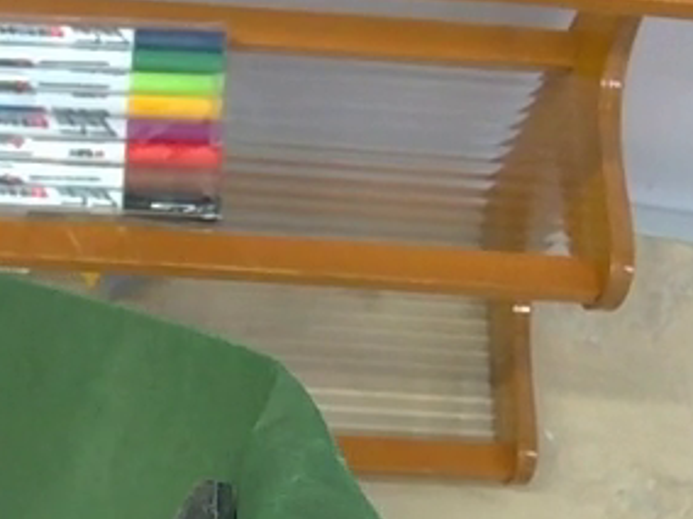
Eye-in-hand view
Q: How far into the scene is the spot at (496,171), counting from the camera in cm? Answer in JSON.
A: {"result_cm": 56.8}
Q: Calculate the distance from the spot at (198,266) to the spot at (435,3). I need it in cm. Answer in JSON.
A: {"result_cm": 18.3}
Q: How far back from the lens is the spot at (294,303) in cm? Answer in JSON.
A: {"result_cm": 62.3}
